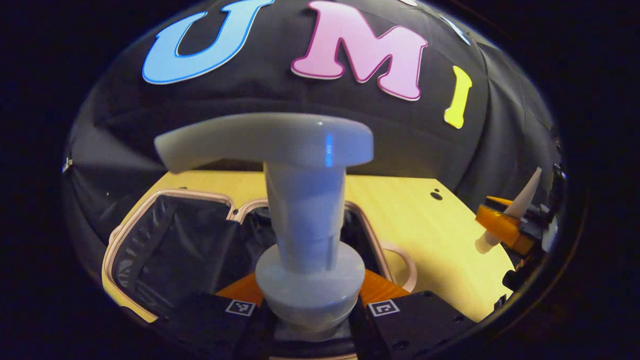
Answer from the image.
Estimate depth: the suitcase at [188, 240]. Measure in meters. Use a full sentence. Judging by eye, the suitcase at [188, 240] is 0.208 m from the camera.
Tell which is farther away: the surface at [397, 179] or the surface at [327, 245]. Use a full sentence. Out of the surface at [397, 179] and the surface at [327, 245], the one further from the camera is the surface at [397, 179].
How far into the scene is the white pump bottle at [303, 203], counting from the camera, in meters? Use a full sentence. The z-distance from the camera to the white pump bottle at [303, 203] is 0.051 m.
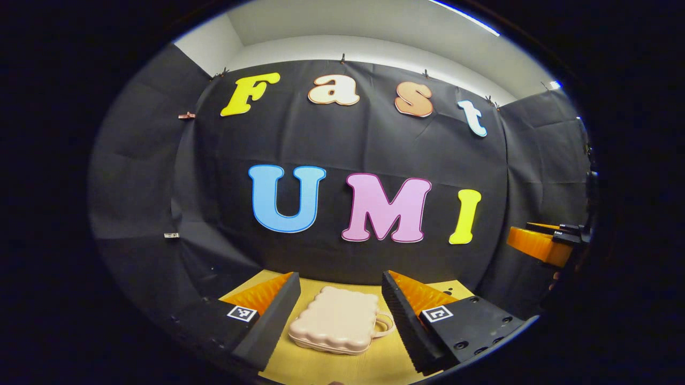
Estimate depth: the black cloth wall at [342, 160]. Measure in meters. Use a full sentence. Judging by eye, the black cloth wall at [342, 160] is 0.711 m from the camera.
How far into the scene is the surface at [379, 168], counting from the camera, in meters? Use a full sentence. The z-distance from the camera to the surface at [379, 168] is 0.718 m.
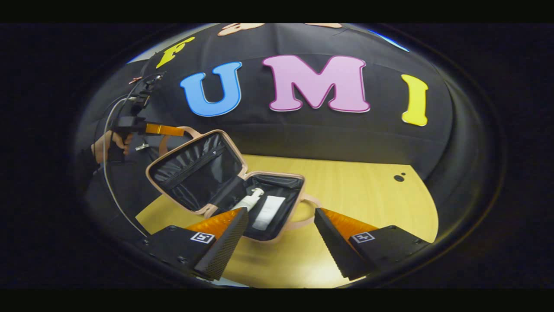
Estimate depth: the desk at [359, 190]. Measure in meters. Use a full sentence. Judging by eye, the desk at [359, 190] is 0.440 m from the camera.
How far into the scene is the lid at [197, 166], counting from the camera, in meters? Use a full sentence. The z-distance from the camera to the lid at [197, 166] is 0.375 m.
